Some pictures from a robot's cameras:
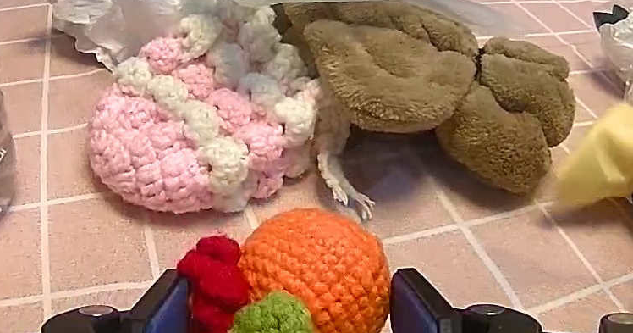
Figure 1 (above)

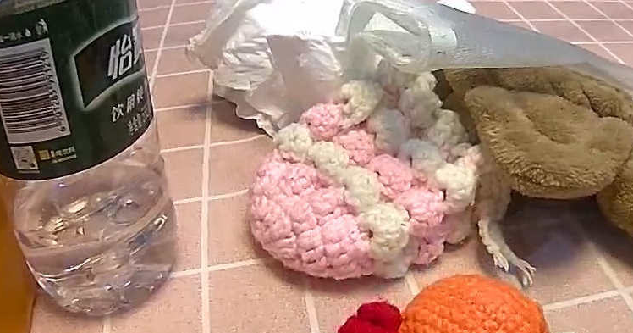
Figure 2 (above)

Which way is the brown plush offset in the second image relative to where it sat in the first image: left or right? Right
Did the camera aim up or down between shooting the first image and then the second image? Up
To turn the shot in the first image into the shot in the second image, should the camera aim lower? No
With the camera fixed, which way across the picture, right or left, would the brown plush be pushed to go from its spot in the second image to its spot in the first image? Left
